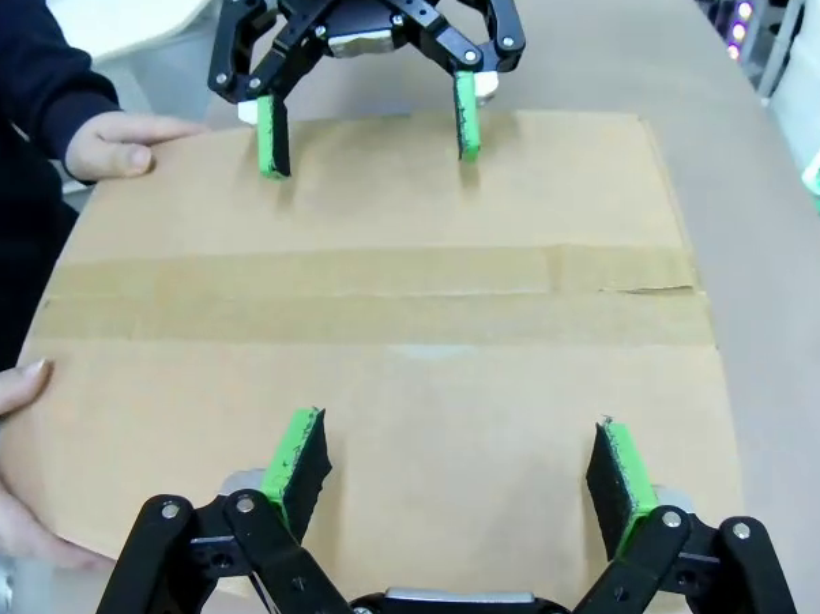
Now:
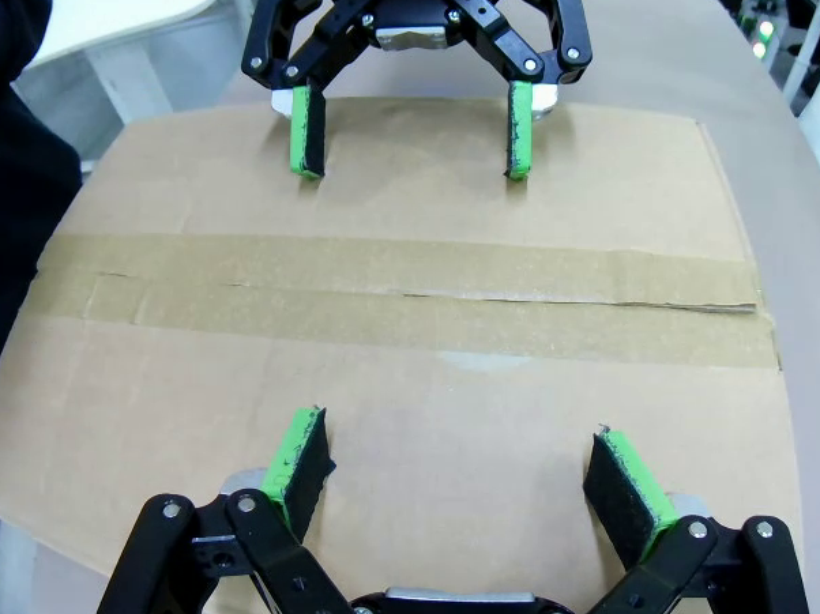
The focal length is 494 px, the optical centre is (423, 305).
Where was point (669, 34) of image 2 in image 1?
[635, 26]
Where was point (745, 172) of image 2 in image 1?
[711, 156]
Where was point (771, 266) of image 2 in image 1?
[738, 245]
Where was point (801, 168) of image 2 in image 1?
[769, 148]
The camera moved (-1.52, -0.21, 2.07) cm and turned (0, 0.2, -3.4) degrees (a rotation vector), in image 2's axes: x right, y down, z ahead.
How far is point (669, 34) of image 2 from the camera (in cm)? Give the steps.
Same point in image 1: (635, 26)
Lens distortion: too large to triangulate
Estimated depth: about 45.3 cm
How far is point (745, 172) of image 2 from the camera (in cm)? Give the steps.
Same point in image 1: (711, 156)
Lens distortion: too large to triangulate
Estimated depth: about 33.8 cm
